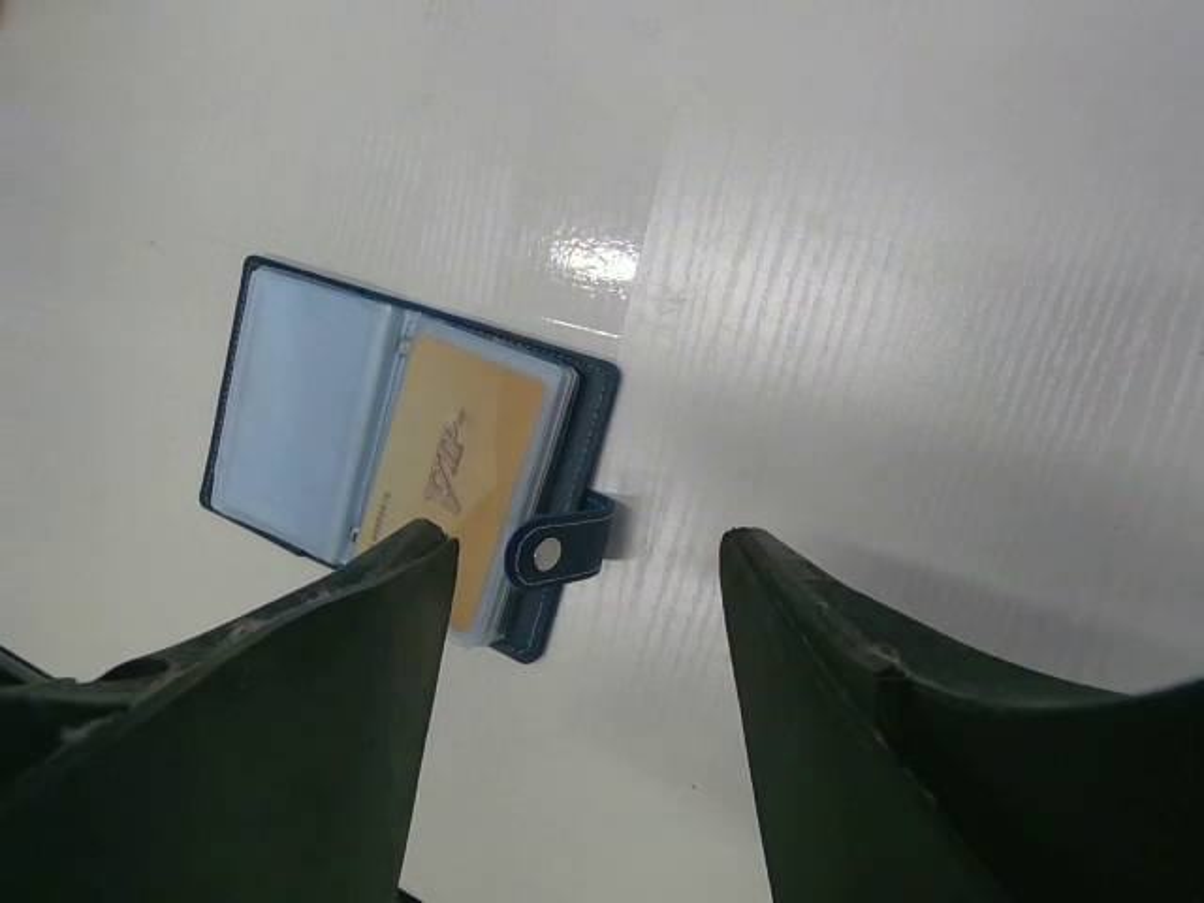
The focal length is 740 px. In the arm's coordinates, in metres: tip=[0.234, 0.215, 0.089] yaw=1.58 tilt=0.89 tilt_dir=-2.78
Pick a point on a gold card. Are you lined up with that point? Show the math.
Gold card: pixel (465, 414)
Where the gripper would land if lowered straight down: (692, 497)
Offset right in the picture ≈ -0.070 m
Offset up in the picture ≈ 0.024 m
Picture right, in the arm's axes = (cos(yaw), sin(yaw)) = (cos(1.58), sin(1.58)) = (-0.009, 1.000)
Picture up, in the arm's axes = (-sin(yaw), cos(yaw)) = (-1.000, -0.009)
Move = offset right · picture right + offset up · picture up = -0.070 · (-0.009, 1.000) + 0.024 · (-1.000, -0.009) = (-0.023, -0.070) m
Target = tip + move = (0.234, 0.215) + (-0.023, -0.070) = (0.211, 0.145) m
Distance to move = √((-0.023)² + (-0.070)²) = 0.074 m
Lined up (within 0.02 m)? 0.074 ≥ 0.02, so no
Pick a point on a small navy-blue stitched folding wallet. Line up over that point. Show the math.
Small navy-blue stitched folding wallet: pixel (311, 380)
Where the gripper would land if lowered straight down: (692, 497)
Offset right in the picture ≈ -0.139 m
Offset up in the picture ≈ 0.035 m
Picture right, in the arm's axes = (cos(yaw), sin(yaw)) = (cos(1.58), sin(1.58)) = (-0.009, 1.000)
Picture up, in the arm's axes = (-sin(yaw), cos(yaw)) = (-1.000, -0.009)
Move = offset right · picture right + offset up · picture up = -0.139 · (-0.009, 1.000) + 0.035 · (-1.000, -0.009) = (-0.034, -0.139) m
Target = tip + move = (0.234, 0.215) + (-0.034, -0.139) = (0.200, 0.076) m
Distance to move = √((-0.034)² + (-0.139)²) = 0.143 m
Lined up already (within 0.02 m)? 0.143 ≥ 0.02, so no
